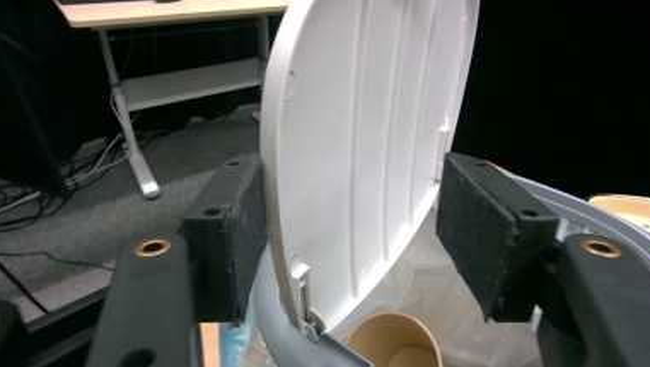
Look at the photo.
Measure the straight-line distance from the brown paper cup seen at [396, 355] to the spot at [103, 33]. 173.8 cm
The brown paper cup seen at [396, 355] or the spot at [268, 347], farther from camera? the brown paper cup seen at [396, 355]
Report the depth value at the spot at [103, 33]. 152.3 cm
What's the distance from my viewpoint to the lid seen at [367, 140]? 15.1 cm
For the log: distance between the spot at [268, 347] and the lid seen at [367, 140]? 8.9 cm
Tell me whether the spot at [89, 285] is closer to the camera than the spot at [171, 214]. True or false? true
